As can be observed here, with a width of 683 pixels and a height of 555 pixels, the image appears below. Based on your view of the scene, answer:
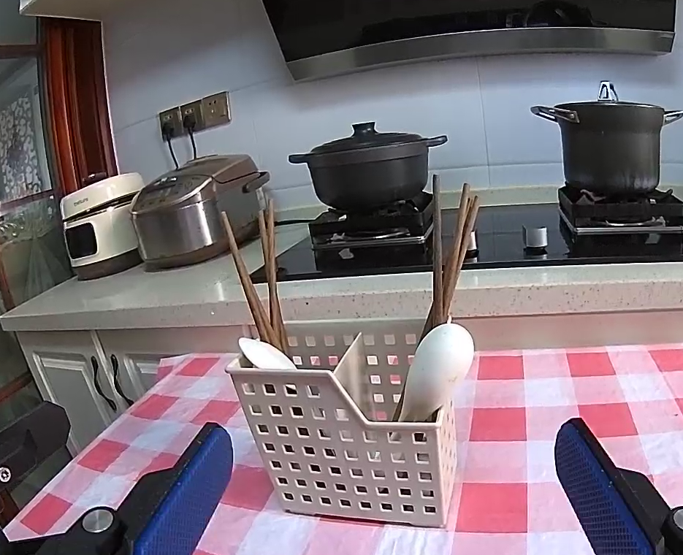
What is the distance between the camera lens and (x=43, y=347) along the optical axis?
3.006 ft

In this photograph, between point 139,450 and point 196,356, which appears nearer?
point 139,450

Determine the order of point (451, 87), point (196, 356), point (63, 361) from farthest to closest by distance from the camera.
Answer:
point (451, 87), point (63, 361), point (196, 356)

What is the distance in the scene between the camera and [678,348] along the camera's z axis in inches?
17.94

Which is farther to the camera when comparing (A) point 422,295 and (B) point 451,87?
(B) point 451,87

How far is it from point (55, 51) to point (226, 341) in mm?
1284

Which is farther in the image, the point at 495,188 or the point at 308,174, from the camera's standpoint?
the point at 308,174

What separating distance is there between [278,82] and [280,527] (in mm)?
1091

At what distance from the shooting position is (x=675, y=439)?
31.4 centimetres

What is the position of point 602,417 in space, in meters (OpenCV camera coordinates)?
(0.259, 0.138, 0.381)

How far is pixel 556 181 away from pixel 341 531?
964 millimetres

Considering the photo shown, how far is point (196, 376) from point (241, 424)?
0.585 feet

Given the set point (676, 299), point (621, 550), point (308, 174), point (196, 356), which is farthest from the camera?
point (308, 174)

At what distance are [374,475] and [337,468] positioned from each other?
30mm

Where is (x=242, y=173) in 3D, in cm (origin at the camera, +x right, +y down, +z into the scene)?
(-23.3, -24.4, 102.3)

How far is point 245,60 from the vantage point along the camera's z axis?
1.140 metres

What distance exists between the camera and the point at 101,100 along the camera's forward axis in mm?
1298

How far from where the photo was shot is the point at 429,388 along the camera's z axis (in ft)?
0.909

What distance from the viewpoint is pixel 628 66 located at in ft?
2.757

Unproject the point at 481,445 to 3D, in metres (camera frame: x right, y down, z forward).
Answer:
(0.130, 0.158, 0.390)

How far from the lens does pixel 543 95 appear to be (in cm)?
94.0

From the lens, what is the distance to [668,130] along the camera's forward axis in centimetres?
85.3

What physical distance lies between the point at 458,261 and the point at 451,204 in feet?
2.424
